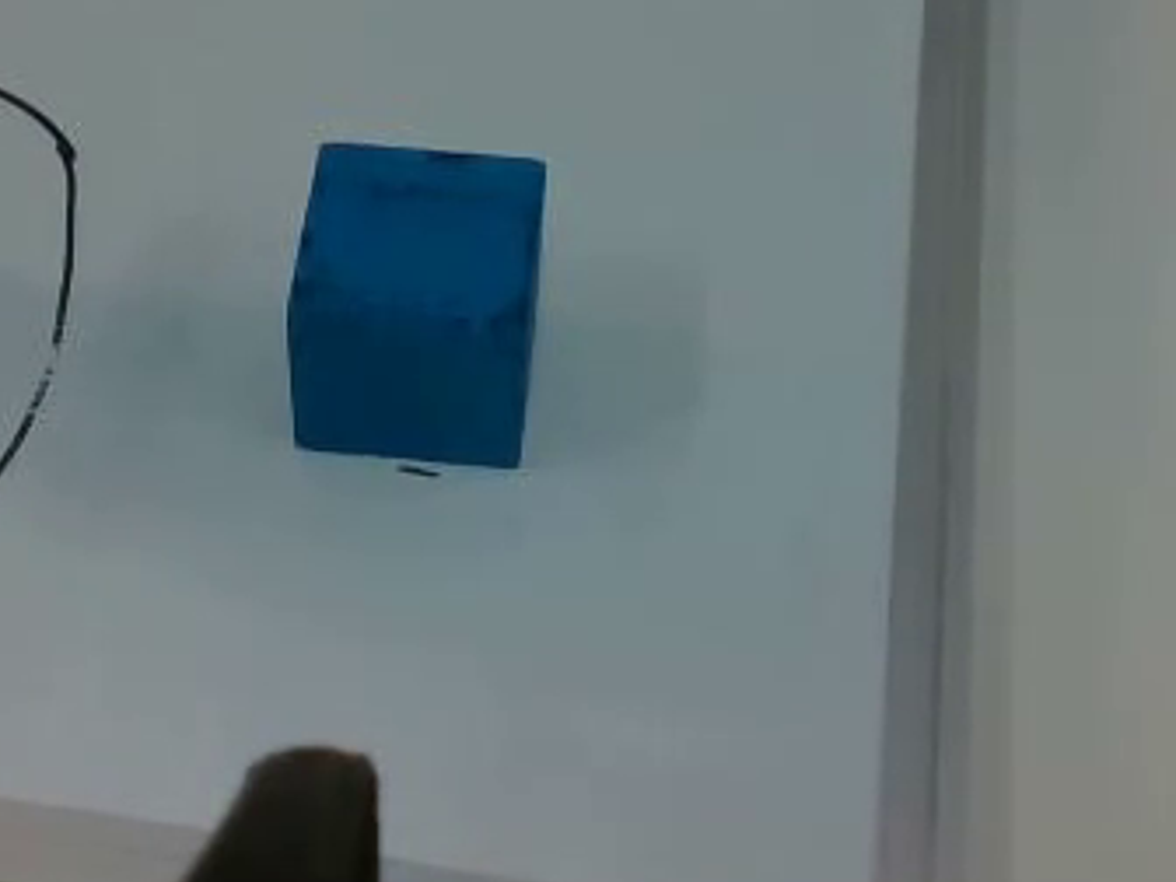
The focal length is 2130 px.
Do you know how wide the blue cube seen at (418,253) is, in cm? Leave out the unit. 4.9
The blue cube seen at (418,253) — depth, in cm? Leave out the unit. 43.8
